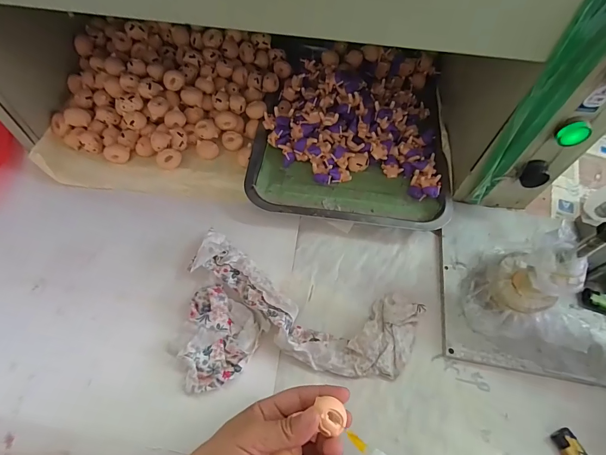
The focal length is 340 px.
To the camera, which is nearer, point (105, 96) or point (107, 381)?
point (107, 381)

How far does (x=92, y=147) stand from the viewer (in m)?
0.451

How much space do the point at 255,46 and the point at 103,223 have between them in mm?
338

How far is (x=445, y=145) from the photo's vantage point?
1.557 ft

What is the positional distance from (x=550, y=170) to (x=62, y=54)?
2.049 ft

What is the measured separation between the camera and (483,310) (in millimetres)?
381

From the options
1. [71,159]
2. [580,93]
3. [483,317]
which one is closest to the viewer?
[580,93]

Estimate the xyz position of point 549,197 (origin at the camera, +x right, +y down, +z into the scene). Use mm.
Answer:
(347, -42, 483)

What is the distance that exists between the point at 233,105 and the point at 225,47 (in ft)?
0.346

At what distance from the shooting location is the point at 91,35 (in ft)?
1.650

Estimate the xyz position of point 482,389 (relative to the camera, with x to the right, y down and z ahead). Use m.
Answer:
(0.184, 0.167, 0.352)

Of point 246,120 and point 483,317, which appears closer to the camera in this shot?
point 483,317

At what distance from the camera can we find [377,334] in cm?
36.8

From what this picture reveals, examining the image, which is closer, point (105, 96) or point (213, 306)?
point (213, 306)

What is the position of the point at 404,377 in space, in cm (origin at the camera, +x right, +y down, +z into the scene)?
(10.5, 15.6, 35.5)

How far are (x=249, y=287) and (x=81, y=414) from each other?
0.193m

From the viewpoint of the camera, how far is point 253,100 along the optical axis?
1.591ft

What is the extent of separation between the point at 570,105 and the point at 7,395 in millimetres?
601

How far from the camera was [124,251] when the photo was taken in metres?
0.411

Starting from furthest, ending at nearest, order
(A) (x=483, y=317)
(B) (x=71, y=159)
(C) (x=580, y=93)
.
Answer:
(B) (x=71, y=159) → (A) (x=483, y=317) → (C) (x=580, y=93)

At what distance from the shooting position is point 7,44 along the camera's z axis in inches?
14.78

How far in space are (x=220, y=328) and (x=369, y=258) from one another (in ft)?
0.630

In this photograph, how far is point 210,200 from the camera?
0.448 metres
